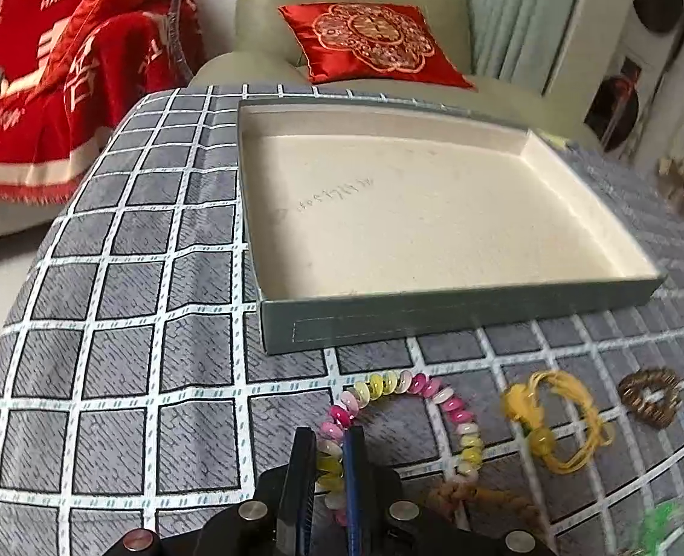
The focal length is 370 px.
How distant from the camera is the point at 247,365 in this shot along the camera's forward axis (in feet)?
0.492

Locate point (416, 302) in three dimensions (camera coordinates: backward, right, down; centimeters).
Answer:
(-14.7, 3.0, 0.9)

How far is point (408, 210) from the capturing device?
0.236 metres

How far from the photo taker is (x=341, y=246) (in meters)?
0.203

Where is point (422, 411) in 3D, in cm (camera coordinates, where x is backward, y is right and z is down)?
(-14.6, 3.4, 5.5)

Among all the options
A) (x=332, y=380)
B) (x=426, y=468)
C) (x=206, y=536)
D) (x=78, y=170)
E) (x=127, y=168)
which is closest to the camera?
(x=206, y=536)

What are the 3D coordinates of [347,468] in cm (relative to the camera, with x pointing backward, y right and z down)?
(-9.0, 0.2, 5.0)

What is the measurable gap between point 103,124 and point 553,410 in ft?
2.929

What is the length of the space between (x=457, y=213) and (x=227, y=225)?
0.149 meters

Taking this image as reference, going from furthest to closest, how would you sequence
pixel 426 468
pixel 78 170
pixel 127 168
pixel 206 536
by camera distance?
1. pixel 78 170
2. pixel 127 168
3. pixel 426 468
4. pixel 206 536

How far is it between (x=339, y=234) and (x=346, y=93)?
270mm

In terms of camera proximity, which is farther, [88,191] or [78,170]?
[78,170]

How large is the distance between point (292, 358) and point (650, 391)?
0.735 ft

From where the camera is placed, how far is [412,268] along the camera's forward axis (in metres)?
0.200

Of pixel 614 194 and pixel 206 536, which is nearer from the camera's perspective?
pixel 206 536

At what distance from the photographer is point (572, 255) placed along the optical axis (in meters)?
0.245

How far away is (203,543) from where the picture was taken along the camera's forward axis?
0.182 ft

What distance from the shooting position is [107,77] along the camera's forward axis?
23.03 inches

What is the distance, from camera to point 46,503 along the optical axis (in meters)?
0.091

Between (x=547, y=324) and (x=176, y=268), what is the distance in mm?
208

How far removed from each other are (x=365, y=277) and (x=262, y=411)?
86 millimetres

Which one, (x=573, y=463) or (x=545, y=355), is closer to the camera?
(x=573, y=463)

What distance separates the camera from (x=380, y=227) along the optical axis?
219 millimetres
